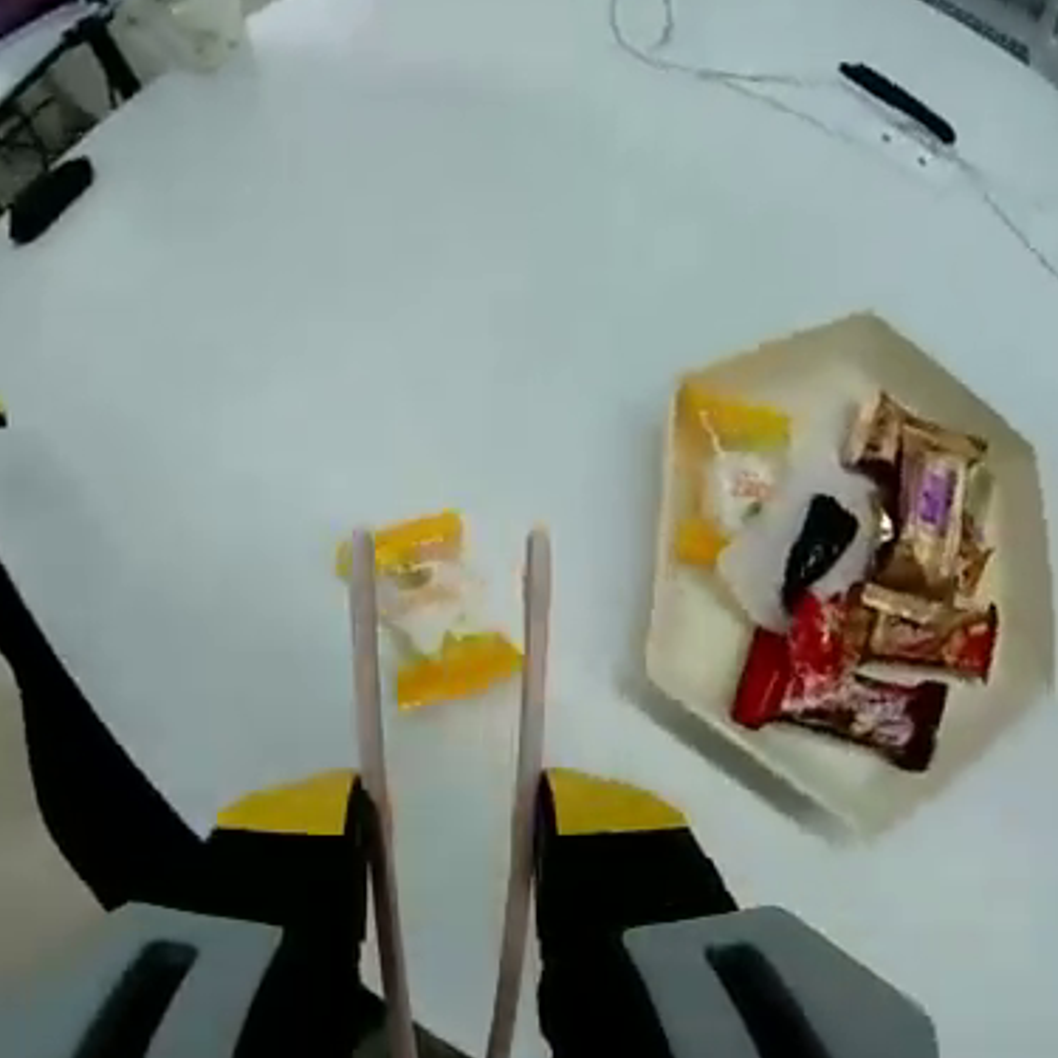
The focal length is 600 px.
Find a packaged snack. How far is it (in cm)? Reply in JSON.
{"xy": [458, 655], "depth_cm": 21.3}
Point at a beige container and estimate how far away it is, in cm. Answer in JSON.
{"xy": [816, 373], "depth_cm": 23.2}
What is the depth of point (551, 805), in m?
0.09
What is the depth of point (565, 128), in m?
0.33
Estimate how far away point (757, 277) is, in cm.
27.0
